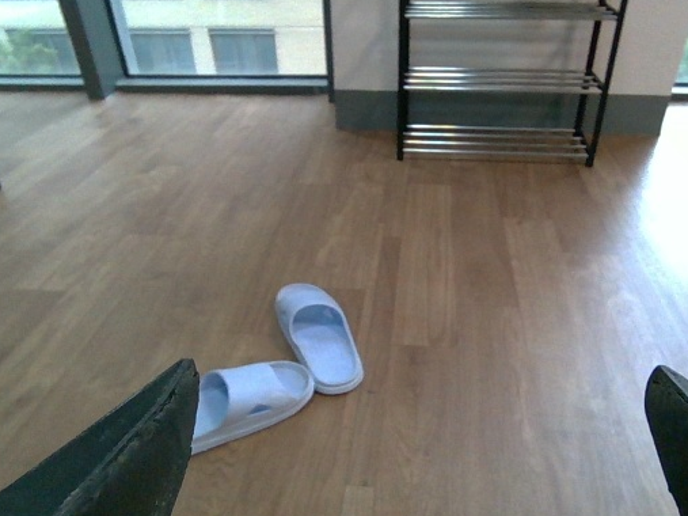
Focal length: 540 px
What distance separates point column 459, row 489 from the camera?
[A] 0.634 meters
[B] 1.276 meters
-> [A] 0.634 meters
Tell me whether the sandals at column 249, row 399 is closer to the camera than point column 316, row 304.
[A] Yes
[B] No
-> [A] Yes
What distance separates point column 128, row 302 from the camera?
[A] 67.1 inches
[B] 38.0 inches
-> [B] 38.0 inches
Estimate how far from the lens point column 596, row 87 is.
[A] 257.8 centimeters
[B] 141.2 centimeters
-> [B] 141.2 centimeters
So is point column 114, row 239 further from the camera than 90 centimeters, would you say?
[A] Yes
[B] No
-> [A] Yes
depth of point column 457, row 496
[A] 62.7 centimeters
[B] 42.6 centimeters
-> [A] 62.7 centimeters
